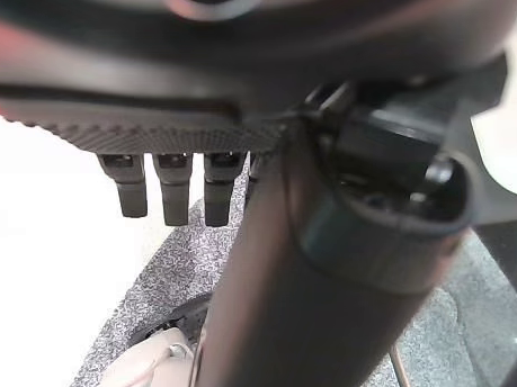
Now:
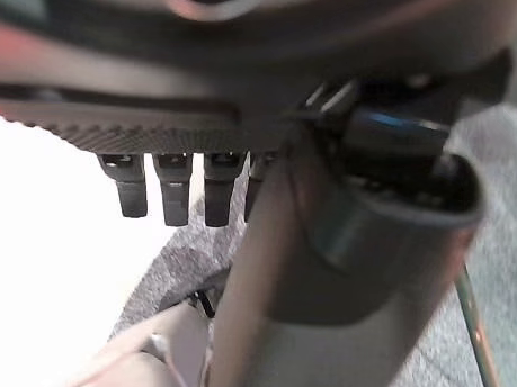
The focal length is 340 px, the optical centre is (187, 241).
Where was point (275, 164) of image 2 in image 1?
on the gripper
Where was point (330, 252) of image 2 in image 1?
on the gripper
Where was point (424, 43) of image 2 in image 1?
on the gripper
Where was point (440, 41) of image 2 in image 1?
on the gripper
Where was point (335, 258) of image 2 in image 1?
on the gripper
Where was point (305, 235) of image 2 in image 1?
on the gripper
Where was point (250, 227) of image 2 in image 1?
on the gripper
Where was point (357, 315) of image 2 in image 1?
on the gripper
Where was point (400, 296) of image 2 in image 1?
on the gripper
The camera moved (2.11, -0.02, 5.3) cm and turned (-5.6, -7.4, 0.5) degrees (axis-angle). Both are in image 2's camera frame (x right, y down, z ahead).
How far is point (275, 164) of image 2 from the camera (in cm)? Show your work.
In image 1: it moves with the camera, so can't triangulate
Estimated depth ≈ 7.1 cm
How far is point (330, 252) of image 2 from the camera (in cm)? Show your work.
In image 1: it moves with the camera, so can't triangulate
Estimated depth ≈ 5.8 cm
